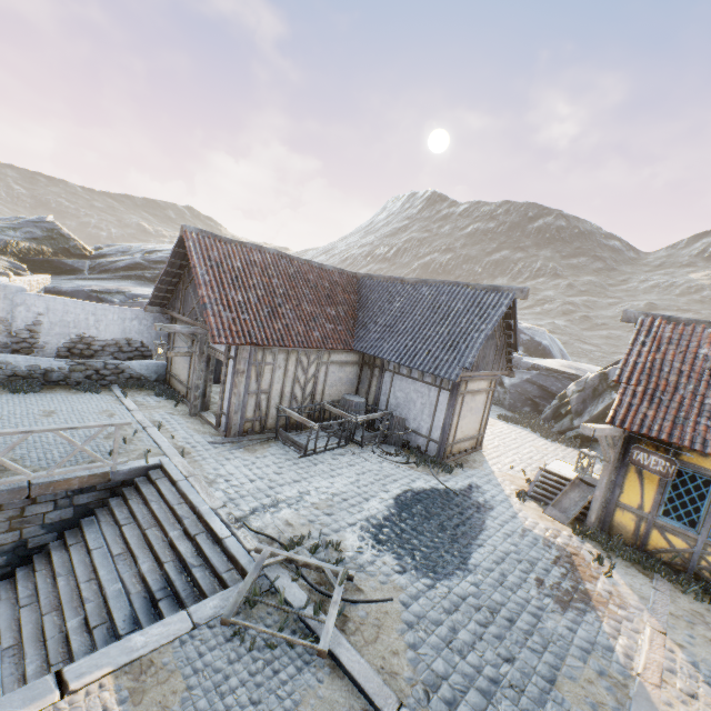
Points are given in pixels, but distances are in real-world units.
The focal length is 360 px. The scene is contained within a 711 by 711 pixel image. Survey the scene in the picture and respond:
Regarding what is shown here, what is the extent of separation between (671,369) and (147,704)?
11750mm

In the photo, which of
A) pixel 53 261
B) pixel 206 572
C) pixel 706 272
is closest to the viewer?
pixel 206 572

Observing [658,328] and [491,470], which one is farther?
[491,470]

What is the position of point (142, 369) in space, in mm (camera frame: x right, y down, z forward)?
(-8233, 537, 13758)

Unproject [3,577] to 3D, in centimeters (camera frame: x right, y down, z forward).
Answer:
(-703, 443, 711)

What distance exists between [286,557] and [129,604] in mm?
2786

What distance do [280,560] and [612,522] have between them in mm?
8124

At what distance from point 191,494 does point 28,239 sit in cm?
2533

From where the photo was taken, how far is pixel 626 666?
5.43 meters

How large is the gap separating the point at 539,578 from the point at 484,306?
307 inches

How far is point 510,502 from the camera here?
995cm

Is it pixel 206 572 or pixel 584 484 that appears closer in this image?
pixel 206 572

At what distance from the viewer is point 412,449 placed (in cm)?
1198

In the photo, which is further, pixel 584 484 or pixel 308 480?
pixel 584 484

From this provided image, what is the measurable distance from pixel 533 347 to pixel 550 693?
29.8m

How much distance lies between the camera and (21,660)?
19.0ft

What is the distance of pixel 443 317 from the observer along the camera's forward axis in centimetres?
1239

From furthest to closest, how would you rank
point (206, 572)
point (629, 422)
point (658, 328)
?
point (658, 328)
point (629, 422)
point (206, 572)

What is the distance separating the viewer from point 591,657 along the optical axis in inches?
215

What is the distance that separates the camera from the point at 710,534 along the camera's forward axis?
7.61m

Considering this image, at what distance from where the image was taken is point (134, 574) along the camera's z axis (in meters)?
6.50

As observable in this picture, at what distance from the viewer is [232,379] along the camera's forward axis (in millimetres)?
10484

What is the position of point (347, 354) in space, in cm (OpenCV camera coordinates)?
(-31, -2, 1334)
